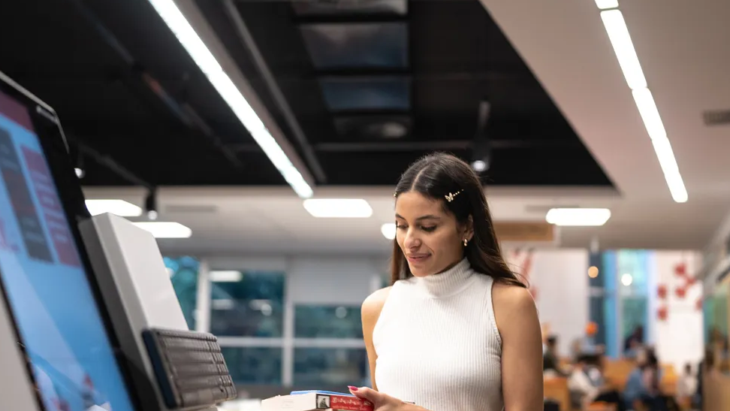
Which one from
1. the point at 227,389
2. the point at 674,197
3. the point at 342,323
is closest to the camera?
the point at 227,389

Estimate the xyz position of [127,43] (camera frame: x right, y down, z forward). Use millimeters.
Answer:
(-2028, -1385, 7576)

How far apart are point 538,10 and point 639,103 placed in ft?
5.93

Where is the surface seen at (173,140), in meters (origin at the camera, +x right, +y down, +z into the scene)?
(-2.27, -0.77, 10.50)

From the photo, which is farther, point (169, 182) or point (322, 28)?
point (169, 182)

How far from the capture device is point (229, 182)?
34.3 feet

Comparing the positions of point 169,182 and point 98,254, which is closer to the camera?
point 98,254

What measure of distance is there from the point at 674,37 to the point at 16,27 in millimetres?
5277

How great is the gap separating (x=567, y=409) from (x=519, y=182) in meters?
4.65

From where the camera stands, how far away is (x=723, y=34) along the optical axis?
4.72 meters

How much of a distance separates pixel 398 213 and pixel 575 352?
644 inches

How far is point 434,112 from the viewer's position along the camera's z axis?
9.59 m

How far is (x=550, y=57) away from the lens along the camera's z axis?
17.2 feet

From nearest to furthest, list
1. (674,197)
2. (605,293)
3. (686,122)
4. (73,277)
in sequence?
(73,277)
(686,122)
(674,197)
(605,293)

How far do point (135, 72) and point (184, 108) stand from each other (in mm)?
563

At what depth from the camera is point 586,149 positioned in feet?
32.6

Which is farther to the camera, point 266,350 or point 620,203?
point 266,350

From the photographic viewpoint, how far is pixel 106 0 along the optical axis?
6.70 meters

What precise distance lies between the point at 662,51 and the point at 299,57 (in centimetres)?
369

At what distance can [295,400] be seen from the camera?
1.45 meters

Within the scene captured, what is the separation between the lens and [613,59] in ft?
17.0

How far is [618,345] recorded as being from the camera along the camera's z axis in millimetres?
21433

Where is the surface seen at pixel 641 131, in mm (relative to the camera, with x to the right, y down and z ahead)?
(2140, -576, 6810)
